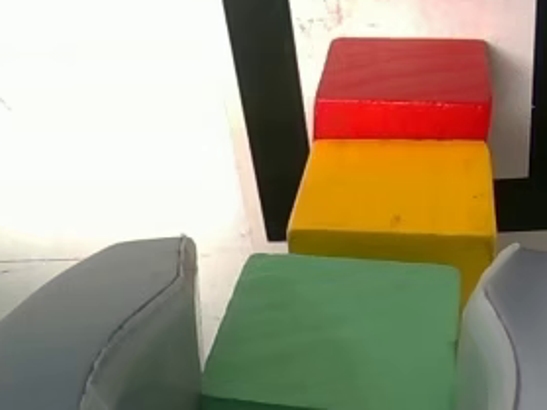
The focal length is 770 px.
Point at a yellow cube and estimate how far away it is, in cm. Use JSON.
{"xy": [379, 199], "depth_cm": 16.1}
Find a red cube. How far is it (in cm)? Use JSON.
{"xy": [387, 89], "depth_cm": 18.0}
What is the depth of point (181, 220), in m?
0.26
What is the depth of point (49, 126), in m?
0.25
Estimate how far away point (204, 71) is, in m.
0.22
